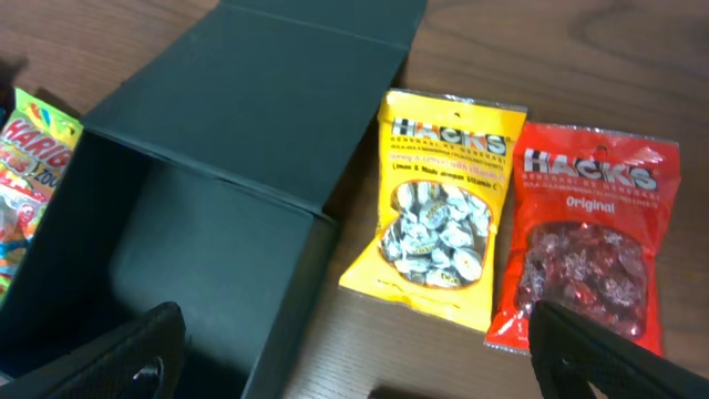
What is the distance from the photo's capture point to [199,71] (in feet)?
0.982

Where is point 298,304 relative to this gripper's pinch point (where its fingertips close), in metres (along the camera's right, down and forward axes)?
(-0.037, 0.041, 0.161)

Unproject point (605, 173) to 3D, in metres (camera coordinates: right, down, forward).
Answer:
(0.181, -0.017, 0.254)

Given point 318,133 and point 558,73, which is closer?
point 318,133

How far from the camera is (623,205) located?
0.245m

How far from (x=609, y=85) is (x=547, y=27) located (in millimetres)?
70

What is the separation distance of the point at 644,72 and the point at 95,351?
14.86 inches

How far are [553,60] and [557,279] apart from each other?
180 millimetres

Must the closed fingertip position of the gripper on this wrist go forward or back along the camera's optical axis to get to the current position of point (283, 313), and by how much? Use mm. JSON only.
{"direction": "forward", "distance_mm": 135}

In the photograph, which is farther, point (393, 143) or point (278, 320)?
point (393, 143)

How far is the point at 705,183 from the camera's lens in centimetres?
26.3

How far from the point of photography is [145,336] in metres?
0.081

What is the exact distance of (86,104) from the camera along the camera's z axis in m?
0.367

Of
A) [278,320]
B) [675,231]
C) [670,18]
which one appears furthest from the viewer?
[670,18]

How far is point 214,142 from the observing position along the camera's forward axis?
0.256 meters

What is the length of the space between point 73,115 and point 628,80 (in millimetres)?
515

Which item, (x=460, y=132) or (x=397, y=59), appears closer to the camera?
(x=460, y=132)

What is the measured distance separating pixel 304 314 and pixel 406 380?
93 millimetres

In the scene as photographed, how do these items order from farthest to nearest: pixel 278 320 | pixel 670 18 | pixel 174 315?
pixel 670 18
pixel 278 320
pixel 174 315

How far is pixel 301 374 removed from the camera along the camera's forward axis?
288 millimetres

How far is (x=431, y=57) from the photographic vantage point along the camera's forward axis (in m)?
0.315

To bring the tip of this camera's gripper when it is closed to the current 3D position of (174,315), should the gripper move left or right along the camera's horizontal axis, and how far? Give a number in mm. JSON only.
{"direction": "left", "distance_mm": 45}

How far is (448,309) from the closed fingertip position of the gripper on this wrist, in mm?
185

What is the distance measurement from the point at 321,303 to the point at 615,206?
0.227 metres

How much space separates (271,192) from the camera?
233 millimetres

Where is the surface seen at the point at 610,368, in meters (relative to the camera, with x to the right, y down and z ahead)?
(0.046, 0.030, 0.063)

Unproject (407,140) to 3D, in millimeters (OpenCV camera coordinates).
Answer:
(43, -44, 275)
